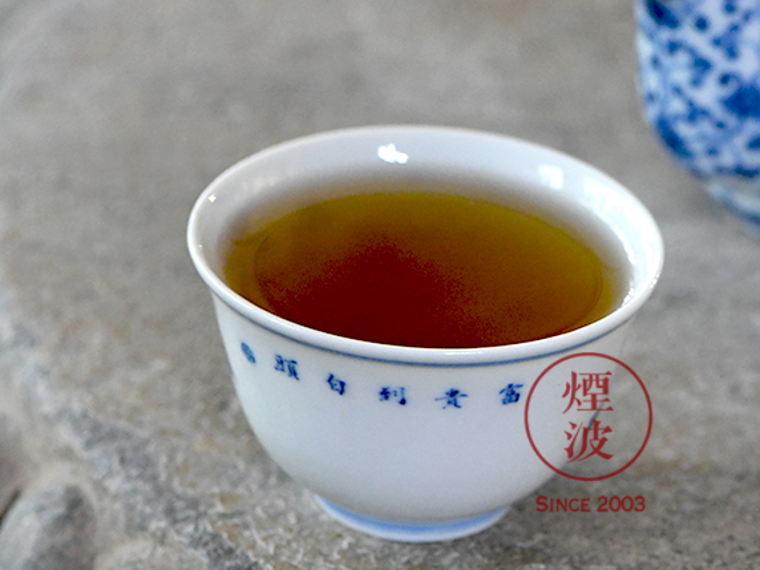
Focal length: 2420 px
which one is more distant the cup foot ring at pixel 411,526 or the point at 166,112
The point at 166,112.
which one is more distant the point at 672,425 or the white porcelain teacup at pixel 409,396
The point at 672,425.
which one is more distant the cup rim at pixel 423,350 or the point at 571,67
The point at 571,67.
What's the length of the vector from the cup foot ring at pixel 411,526 to the cup rim at pixel 423,350? Roughly is fine.
Around 49 millimeters.
How far back from the lens is the point at 33,518? Roughly is fine.
Around 388 millimeters.
I'd like to know the distance between the white porcelain teacup at pixel 409,396 and the point at 166,112. Roughly is fine.
Around 157 millimeters.
